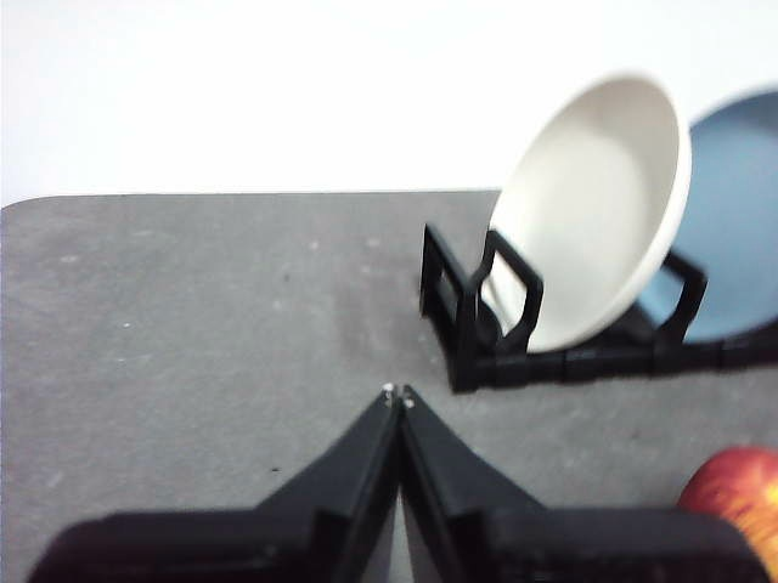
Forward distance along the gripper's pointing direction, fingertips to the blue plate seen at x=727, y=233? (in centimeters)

Around 30.8 cm.

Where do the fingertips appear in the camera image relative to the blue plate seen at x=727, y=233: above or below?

Below.

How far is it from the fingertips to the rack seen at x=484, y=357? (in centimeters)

Around 25.7 cm.

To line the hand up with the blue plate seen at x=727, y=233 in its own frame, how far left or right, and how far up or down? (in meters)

0.257 m right, 0.037 m down.

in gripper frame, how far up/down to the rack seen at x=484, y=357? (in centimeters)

10.4 cm down.

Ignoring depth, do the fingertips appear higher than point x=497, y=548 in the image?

Yes.

